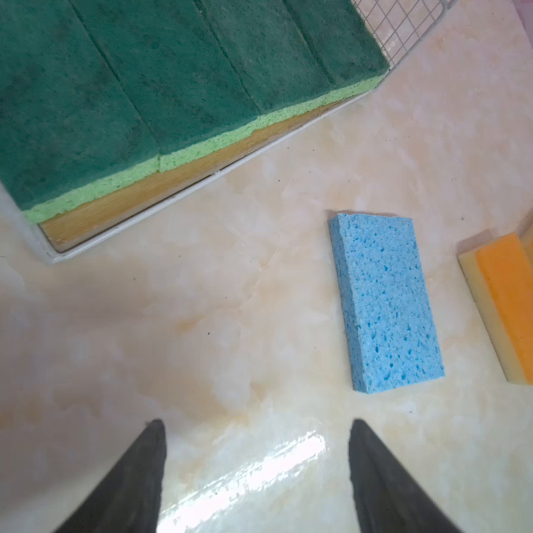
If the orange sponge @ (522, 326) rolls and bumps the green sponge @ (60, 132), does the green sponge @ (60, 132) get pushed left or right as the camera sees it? left
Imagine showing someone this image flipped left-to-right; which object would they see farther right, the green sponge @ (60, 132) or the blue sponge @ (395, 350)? the green sponge
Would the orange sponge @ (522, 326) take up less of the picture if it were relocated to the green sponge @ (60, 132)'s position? no
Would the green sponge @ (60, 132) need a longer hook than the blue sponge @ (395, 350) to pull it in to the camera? no
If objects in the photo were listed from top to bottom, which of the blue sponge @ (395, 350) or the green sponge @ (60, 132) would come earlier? the green sponge
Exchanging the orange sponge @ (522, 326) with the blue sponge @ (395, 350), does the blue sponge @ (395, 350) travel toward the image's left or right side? right
